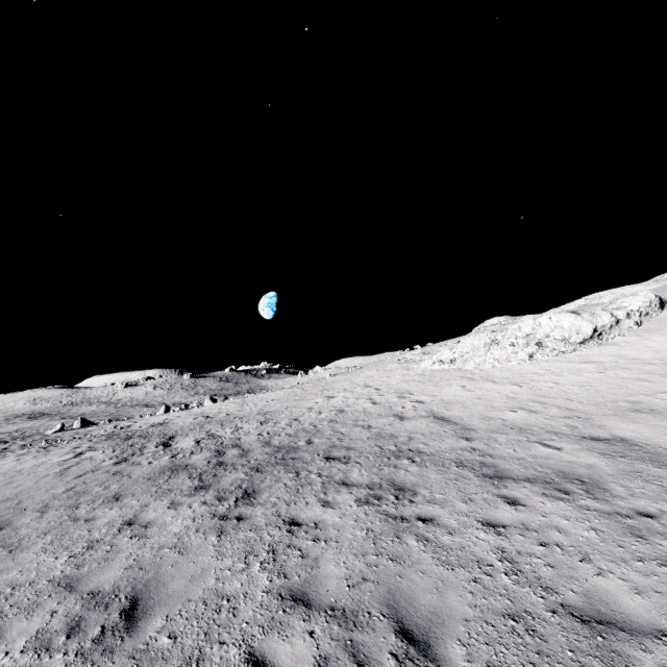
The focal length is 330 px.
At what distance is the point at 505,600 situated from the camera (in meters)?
4.78

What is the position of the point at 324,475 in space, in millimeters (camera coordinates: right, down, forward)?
(-262, 4206, 9859)

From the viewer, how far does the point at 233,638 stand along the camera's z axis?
176 inches

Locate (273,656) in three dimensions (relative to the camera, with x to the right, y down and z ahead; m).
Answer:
(-0.75, 4.03, 4.16)

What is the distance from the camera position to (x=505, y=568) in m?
5.41

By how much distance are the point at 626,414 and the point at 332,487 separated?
10.3m

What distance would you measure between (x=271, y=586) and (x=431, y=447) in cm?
714

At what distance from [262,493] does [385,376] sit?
1984cm

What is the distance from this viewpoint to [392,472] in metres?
9.49

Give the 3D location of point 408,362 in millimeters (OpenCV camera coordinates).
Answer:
(6867, 2641, 30734)

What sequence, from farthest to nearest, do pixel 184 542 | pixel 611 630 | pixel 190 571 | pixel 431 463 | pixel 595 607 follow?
pixel 431 463 → pixel 184 542 → pixel 190 571 → pixel 595 607 → pixel 611 630

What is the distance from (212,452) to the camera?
46.0ft

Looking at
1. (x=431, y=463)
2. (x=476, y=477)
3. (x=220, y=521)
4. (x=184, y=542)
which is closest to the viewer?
(x=184, y=542)

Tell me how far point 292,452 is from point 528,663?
9434mm

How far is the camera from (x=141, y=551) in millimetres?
6668

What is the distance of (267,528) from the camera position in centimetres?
716

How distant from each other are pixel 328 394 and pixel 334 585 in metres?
20.8

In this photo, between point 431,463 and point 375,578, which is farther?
point 431,463

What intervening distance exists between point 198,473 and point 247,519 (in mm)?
4514

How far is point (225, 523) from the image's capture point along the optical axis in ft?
24.8

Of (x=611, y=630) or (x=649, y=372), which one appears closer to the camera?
(x=611, y=630)

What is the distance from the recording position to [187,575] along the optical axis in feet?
19.1

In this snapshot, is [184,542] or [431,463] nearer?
[184,542]
